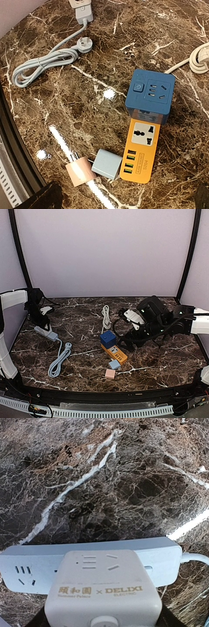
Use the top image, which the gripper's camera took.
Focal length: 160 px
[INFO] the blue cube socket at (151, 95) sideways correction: right by 2.8 centimeters
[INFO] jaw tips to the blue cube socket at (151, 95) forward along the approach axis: 13.3 centimeters
